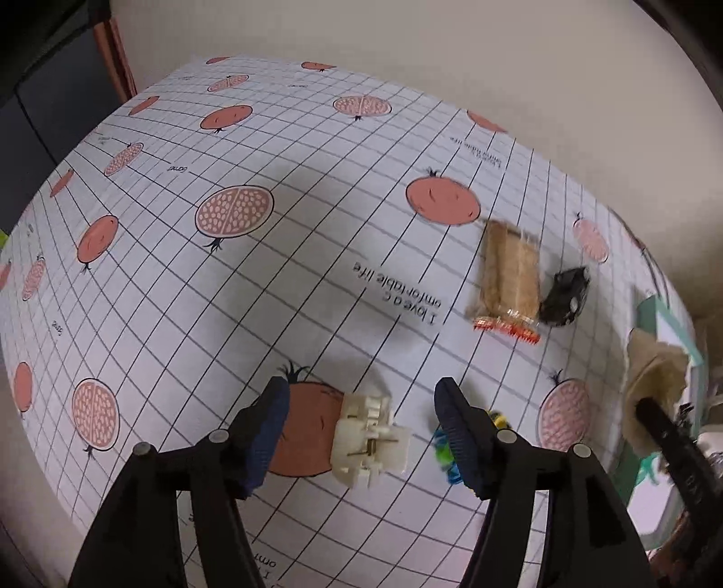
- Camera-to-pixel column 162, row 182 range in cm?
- approx. 21.5 centimeters
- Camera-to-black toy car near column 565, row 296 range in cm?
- approx. 17.4 centimeters
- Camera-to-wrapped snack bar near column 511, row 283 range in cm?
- approx. 17.5 centimeters
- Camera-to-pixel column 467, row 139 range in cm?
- approx. 26.9 centimeters
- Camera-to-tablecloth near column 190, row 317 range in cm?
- approx. 17.1 centimeters
